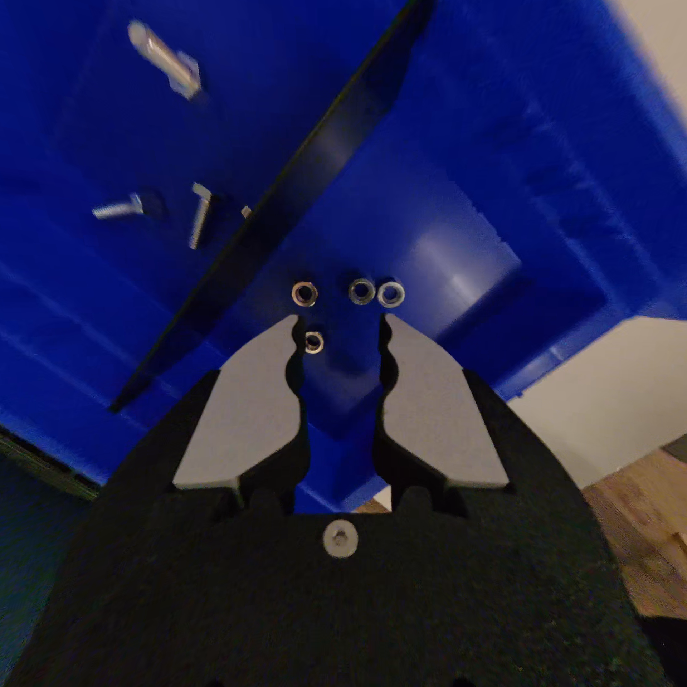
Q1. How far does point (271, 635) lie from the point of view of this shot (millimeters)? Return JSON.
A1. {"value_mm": 40}

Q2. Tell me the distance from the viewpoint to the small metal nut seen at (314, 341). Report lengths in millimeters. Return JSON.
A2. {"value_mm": 198}

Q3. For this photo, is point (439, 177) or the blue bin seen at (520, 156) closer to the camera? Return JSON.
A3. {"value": "blue bin seen at (520, 156)"}

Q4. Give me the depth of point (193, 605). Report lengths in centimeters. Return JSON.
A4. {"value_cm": 4.2}

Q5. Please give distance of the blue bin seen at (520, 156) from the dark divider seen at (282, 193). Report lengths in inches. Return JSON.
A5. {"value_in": 3.7}

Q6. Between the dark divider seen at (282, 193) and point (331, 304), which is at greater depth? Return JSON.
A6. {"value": "point (331, 304)"}

